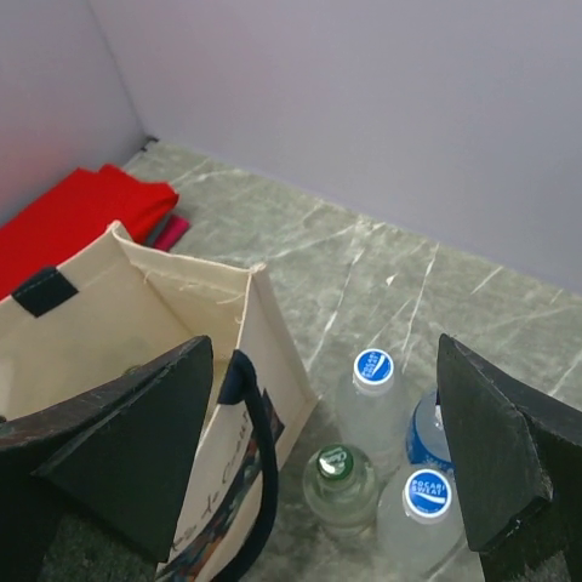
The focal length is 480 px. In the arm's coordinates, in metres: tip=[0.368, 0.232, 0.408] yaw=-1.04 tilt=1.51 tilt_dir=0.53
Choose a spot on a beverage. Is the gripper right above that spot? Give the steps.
Beverage: pixel (338, 475)
Going straight down, the gripper lands at: (366, 545)
Gap right in the picture ~ -0.014 m
Gap up in the picture ~ 0.022 m
Picture right, in the arm's axes = (cos(yaw), sin(yaw)) = (cos(-1.04), sin(-1.04)) = (0.506, -0.862)
Picture up, in the arm's axes = (-sin(yaw), cos(yaw)) = (0.862, 0.506)
Move = gap right * picture right + gap up * picture up = -0.014 * (0.506, -0.862) + 0.022 * (0.862, 0.506) = (0.012, 0.023) m
Target = tip + move = (0.368, 0.232) + (0.012, 0.023) = (0.380, 0.255) m
Distance to move = sqrt(0.012**2 + 0.023**2) = 0.026 m
Lined up (within 0.02 m)? 0.026 >= 0.02, so no
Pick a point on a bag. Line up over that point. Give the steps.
Bag: pixel (93, 318)
Going straight down, the gripper lands at: (366, 545)
Gap right in the picture ~ -0.218 m
Gap up in the picture ~ 0.143 m
Picture right, in the arm's axes = (cos(yaw), sin(yaw)) = (cos(-1.04), sin(-1.04)) = (0.506, -0.862)
Picture up, in the arm's axes = (-sin(yaw), cos(yaw)) = (0.862, 0.506)
Move = gap right * picture right + gap up * picture up = -0.218 * (0.506, -0.862) + 0.143 * (0.862, 0.506) = (0.013, 0.260) m
Target = tip + move = (0.368, 0.232) + (0.013, 0.260) = (0.381, 0.492) m
Distance to move = sqrt(0.013**2 + 0.260**2) = 0.260 m
Lined up before moving (within 0.02 m)? 0.260 >= 0.02, so no
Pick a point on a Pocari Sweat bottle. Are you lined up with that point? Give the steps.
Pocari Sweat bottle: pixel (371, 400)
Going straight down, the gripper lands at: (366, 545)
Gap right in the picture ~ 0.012 m
Gap up in the picture ~ 0.075 m
Picture right, in the arm's axes = (cos(yaw), sin(yaw)) = (cos(-1.04), sin(-1.04)) = (0.506, -0.862)
Picture up, in the arm's axes = (-sin(yaw), cos(yaw)) = (0.862, 0.506)
Move = gap right * picture right + gap up * picture up = 0.012 * (0.506, -0.862) + 0.075 * (0.862, 0.506) = (0.071, 0.028) m
Target = tip + move = (0.368, 0.232) + (0.071, 0.028) = (0.439, 0.260) m
Distance to move = sqrt(0.071**2 + 0.028**2) = 0.076 m
Lined up (within 0.02 m)? 0.076 >= 0.02, so no
